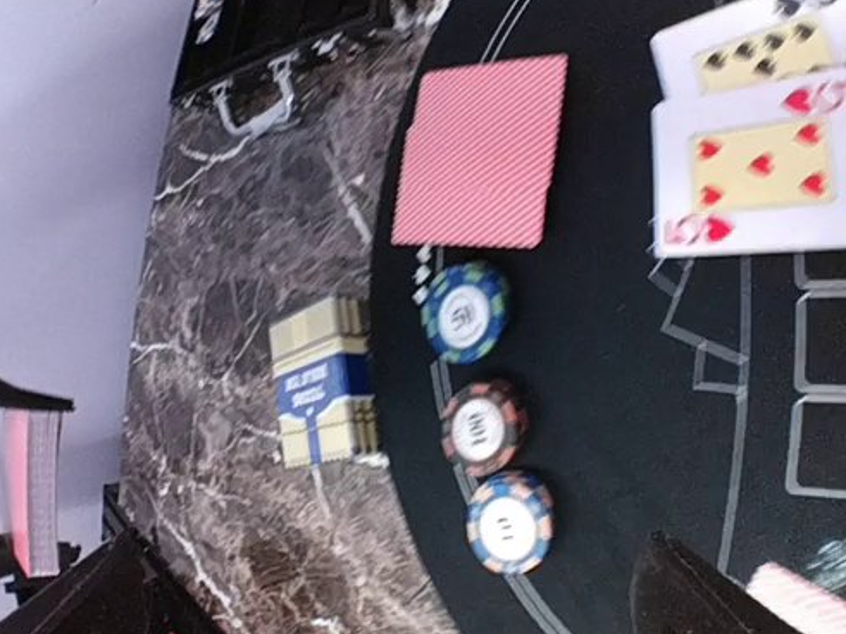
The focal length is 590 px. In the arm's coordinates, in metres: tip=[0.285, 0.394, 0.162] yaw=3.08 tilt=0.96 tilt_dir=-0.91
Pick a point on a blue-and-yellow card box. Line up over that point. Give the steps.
Blue-and-yellow card box: pixel (319, 347)
Going straight down, the gripper lands at: (664, 480)
Gap right in the image: about -0.183 m
Gap up in the image: about 0.067 m
Image right, in the arm's axes = (cos(yaw), sin(yaw)) = (cos(3.08), sin(3.08)) = (-0.998, 0.062)
Image up, in the arm's axes = (-sin(yaw), cos(yaw)) = (-0.062, -0.998)
Move = gap right * image right + gap up * image up = -0.183 * (-0.998, 0.062) + 0.067 * (-0.062, -0.998) = (0.178, -0.078) m
Goal = tip + move = (0.285, 0.394) + (0.178, -0.078) = (0.463, 0.316) m
Length of the move = sqrt(0.178^2 + (-0.078)^2) = 0.194 m
Lined up to begin with (within 0.02 m)? 0.194 >= 0.02, so no
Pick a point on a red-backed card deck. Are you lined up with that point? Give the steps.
Red-backed card deck: pixel (483, 135)
Going straight down, the gripper lands at: (664, 480)
Gap right in the image: about -0.070 m
Gap up in the image: about 0.156 m
Image right, in the arm's axes = (cos(yaw), sin(yaw)) = (cos(3.08), sin(3.08)) = (-0.998, 0.062)
Image up, in the arm's axes = (-sin(yaw), cos(yaw)) = (-0.062, -0.998)
Move = gap right * image right + gap up * image up = -0.070 * (-0.998, 0.062) + 0.156 * (-0.062, -0.998) = (0.060, -0.160) m
Goal = tip + move = (0.285, 0.394) + (0.060, -0.160) = (0.345, 0.234) m
Length of the move = sqrt(0.060^2 + (-0.160)^2) = 0.171 m
Lined up (within 0.02 m)? 0.171 >= 0.02, so no
